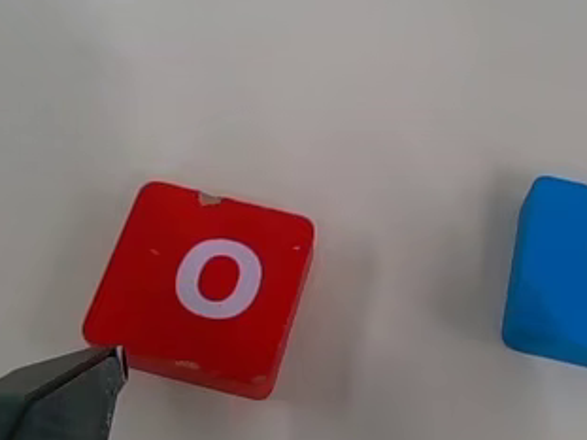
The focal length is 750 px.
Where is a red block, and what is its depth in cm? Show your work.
Location: (199, 291)
Edge pixels: (110, 263), (296, 312)
Apparent span = sqrt((296 - 110)**2 + (312 - 263)**2) = 192 px
Physical span ~ 3.4 cm
Distance from the camera = focal length * physical span / apparent span = 750 * 3.4 / 192 = 13.3 cm
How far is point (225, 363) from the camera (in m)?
0.125
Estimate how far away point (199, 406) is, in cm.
13.3
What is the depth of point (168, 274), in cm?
12.9
